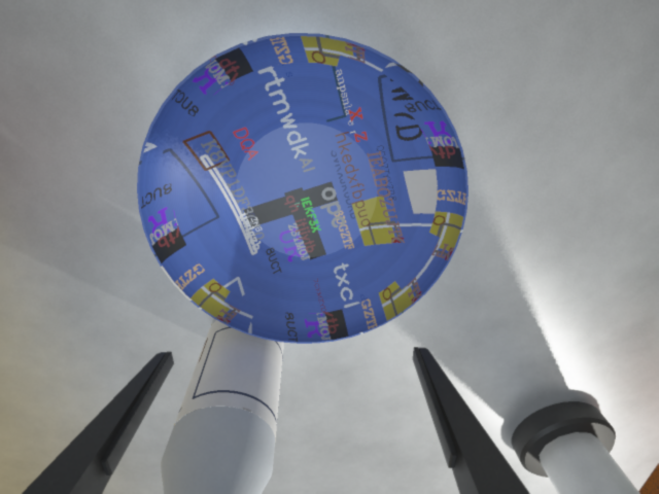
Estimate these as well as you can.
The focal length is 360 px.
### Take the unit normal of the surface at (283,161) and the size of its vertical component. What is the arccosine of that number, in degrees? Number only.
0

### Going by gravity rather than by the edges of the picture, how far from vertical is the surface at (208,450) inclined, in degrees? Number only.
25

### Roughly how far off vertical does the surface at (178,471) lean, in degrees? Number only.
25

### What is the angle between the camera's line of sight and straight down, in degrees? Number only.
28

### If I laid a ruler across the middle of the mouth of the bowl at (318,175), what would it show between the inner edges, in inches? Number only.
7

